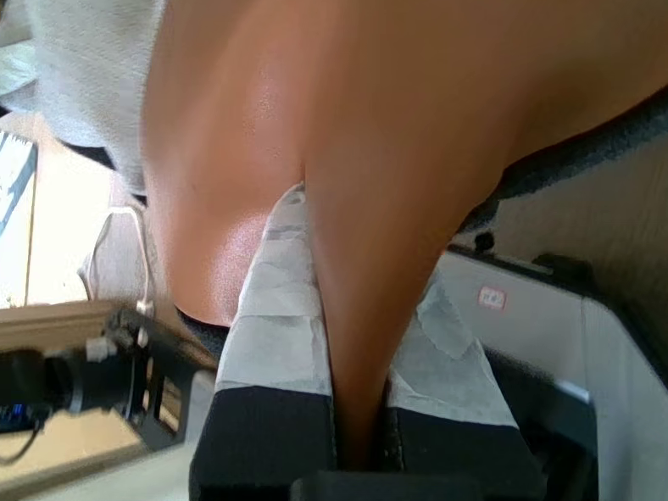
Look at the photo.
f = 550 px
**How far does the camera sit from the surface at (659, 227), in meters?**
Approximately 0.725 m.

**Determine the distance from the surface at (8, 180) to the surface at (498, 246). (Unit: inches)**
That's roughly 89.6 in.

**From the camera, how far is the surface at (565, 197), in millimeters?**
Estimated at 799 mm.

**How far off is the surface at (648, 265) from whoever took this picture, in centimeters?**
73.4 cm or so.

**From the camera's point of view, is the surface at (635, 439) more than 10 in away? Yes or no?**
Yes

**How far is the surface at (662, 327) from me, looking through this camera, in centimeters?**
Estimated at 72.7 cm.

